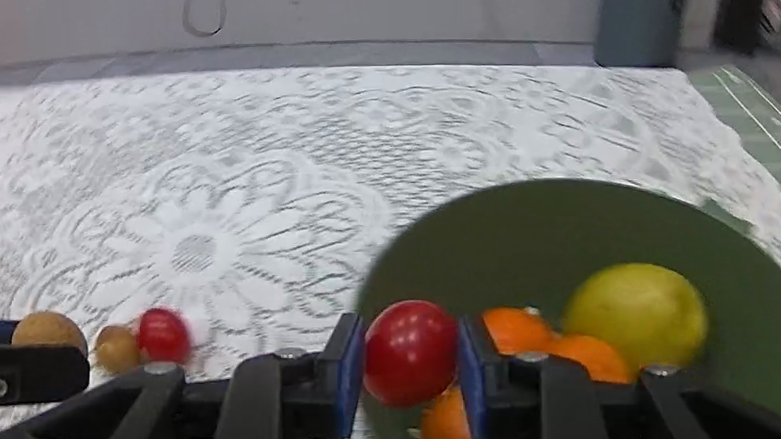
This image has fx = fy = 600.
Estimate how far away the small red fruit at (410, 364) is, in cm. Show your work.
True size ≈ 2.6 cm
Endpoints: (409, 407), (413, 300)
Size in pixels = √((413 - 409)² + (407 - 300)²) = 107 px
Distance from the camera = focal length · true size / size in pixels = 600 · 2.6 / 107 = 14.6 cm
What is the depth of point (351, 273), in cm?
35.9
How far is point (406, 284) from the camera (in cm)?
25.8
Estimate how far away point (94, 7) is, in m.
1.67
